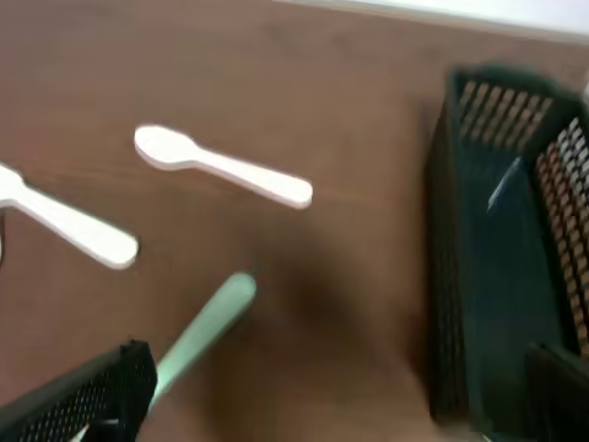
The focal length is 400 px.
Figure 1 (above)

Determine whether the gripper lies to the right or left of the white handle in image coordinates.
right
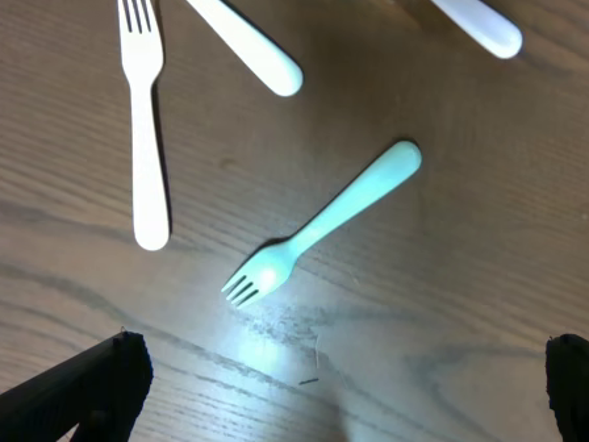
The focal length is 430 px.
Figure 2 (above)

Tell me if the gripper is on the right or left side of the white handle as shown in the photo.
left
